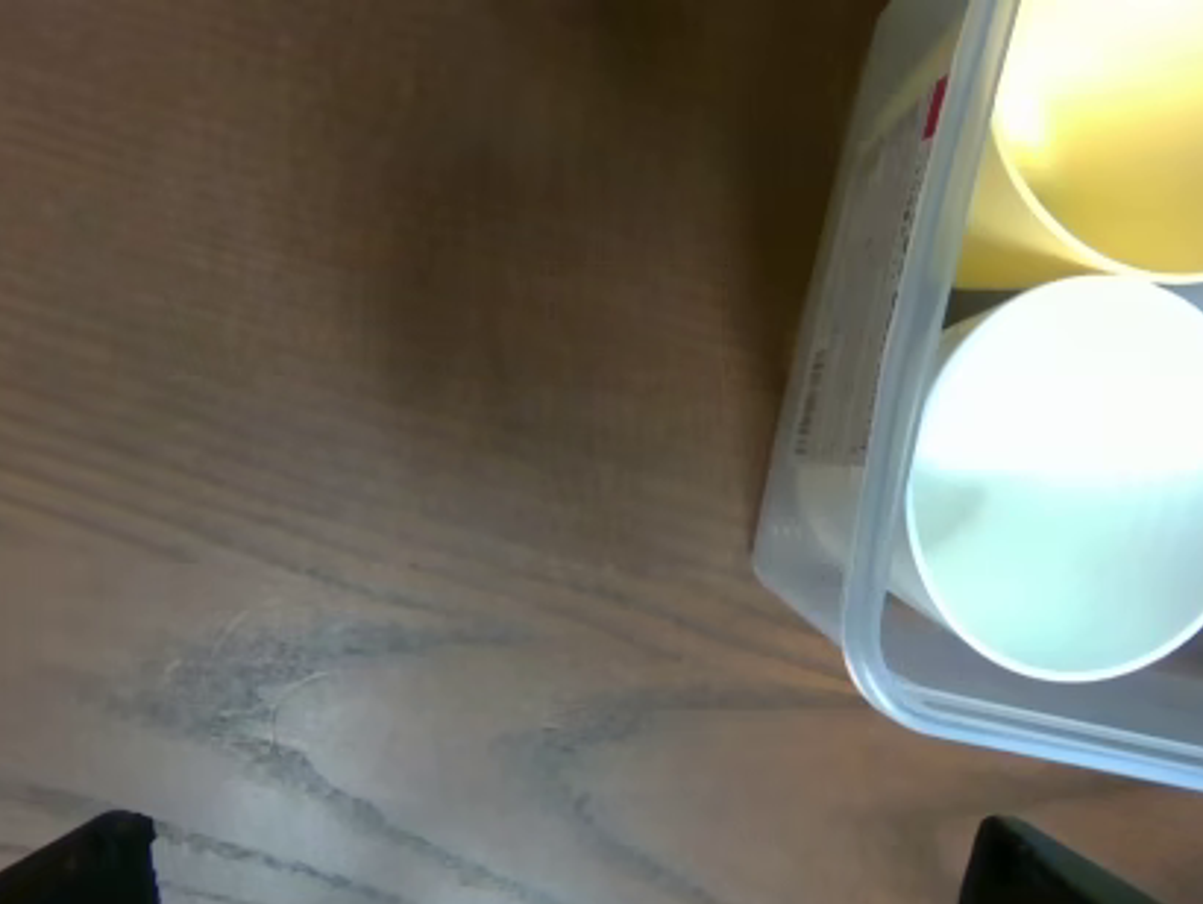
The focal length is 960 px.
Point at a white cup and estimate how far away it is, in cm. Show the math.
Pixel: (1078, 532)
Endpoints: (1046, 680), (1135, 279)
Span in the image = √((1135 − 1046)² + (680 − 279)²) = 411 px
Real span ≈ 7.6 cm
Distance = focal length × real span ÷ span in the image = 960 × 7.6 ÷ 411 = 17.8 cm
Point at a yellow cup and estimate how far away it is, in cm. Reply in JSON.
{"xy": [1180, 118], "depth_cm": 21.6}
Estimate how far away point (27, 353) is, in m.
0.242
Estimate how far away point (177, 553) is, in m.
0.251
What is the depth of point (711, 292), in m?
0.260
